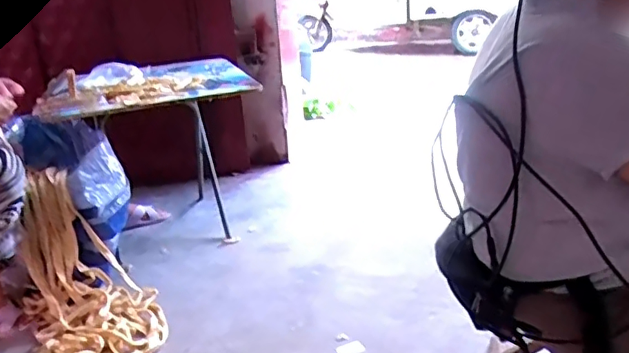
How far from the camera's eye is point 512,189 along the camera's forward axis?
698mm

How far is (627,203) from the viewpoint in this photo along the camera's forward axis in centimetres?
66.6

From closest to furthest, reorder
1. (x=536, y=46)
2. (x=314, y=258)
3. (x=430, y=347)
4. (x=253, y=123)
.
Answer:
(x=536, y=46), (x=430, y=347), (x=314, y=258), (x=253, y=123)

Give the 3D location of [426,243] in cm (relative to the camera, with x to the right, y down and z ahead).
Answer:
(29.6, 17.8, 146.0)

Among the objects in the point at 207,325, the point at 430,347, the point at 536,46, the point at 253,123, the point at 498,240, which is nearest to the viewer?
the point at 536,46

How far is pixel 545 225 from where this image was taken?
69.4cm

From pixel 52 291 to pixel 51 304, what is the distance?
29 millimetres

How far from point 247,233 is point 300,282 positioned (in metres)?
0.315

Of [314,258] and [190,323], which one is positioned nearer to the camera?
[190,323]

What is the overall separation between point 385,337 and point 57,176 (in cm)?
85.8

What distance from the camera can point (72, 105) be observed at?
53.81 inches

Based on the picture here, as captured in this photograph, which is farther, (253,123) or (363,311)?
(253,123)

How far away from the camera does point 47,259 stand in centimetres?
131.6

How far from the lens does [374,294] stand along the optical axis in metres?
1.392

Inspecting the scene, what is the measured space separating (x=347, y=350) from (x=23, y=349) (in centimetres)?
75.2

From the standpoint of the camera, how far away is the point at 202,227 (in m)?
1.766

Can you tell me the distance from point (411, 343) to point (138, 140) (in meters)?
1.284

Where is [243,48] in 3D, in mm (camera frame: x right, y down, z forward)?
(-259, -464, 2004)

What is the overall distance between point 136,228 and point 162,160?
453mm

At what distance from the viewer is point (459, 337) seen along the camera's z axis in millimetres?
1208

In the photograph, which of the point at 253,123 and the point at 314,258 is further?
the point at 253,123

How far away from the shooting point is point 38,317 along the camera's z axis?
52.38 inches

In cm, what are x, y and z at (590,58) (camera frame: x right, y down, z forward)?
(29.3, -12.5, 58.6)
